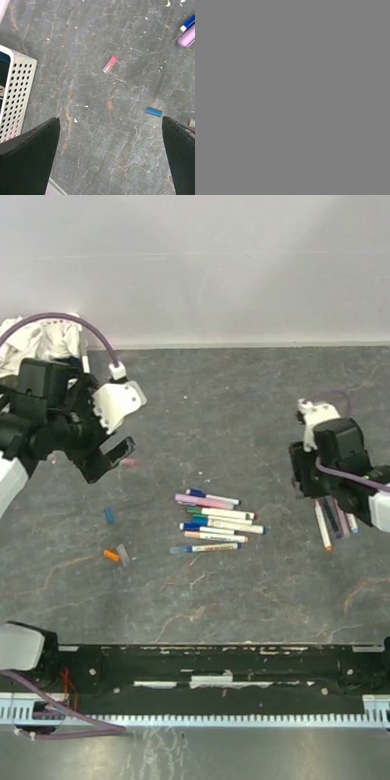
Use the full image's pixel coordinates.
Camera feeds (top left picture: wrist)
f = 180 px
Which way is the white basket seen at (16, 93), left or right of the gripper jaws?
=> left
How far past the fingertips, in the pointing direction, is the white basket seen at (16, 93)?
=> approximately 185 millimeters
